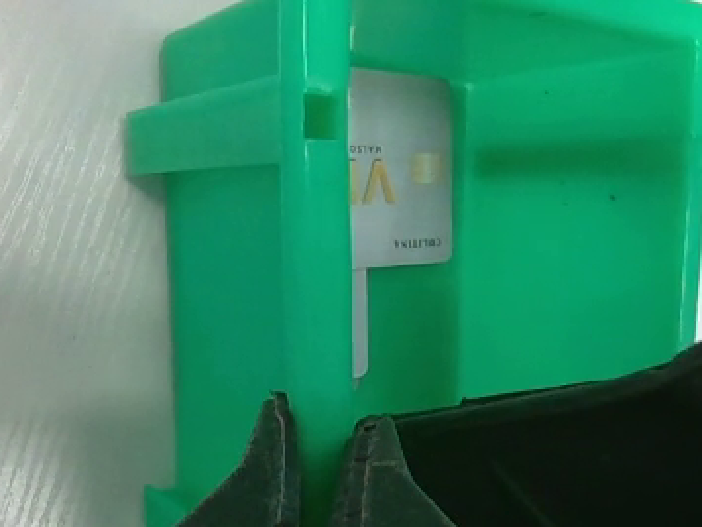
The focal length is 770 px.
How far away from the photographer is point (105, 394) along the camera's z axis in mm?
185

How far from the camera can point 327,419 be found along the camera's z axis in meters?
0.131

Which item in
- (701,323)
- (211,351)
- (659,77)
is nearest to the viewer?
(211,351)

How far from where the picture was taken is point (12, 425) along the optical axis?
0.568 ft

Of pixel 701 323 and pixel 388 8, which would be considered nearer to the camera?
pixel 388 8

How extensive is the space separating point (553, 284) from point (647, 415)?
0.096m

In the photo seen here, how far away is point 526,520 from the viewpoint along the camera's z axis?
146mm

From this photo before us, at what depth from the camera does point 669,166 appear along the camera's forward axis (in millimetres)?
196

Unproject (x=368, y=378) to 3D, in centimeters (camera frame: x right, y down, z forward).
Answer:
(0.5, 3.5, 23.2)

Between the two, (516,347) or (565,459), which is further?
(516,347)

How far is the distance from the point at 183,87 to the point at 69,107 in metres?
0.026

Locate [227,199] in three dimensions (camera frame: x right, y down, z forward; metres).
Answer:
(-0.025, -0.013, 0.161)

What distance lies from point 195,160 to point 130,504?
90mm

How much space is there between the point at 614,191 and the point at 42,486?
163 mm

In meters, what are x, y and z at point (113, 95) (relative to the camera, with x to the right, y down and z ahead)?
(-0.055, -0.038, 0.183)

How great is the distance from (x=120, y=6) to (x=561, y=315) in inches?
5.55

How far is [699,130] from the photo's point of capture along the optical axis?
193mm

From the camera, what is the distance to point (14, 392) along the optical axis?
0.173 meters

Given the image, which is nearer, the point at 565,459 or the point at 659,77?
the point at 565,459

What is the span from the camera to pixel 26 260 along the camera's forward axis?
17.3 centimetres

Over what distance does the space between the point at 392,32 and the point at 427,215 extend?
2.75 inches

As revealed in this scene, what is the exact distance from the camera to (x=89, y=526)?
0.184m

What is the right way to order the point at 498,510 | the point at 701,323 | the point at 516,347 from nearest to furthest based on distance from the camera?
the point at 498,510
the point at 516,347
the point at 701,323
